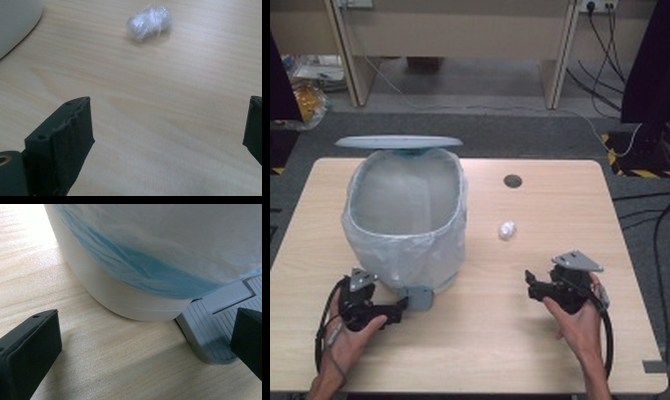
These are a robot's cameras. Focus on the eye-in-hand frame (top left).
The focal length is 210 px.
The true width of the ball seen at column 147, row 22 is 1.2 inches.
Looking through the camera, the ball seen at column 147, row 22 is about 8.7 inches away.
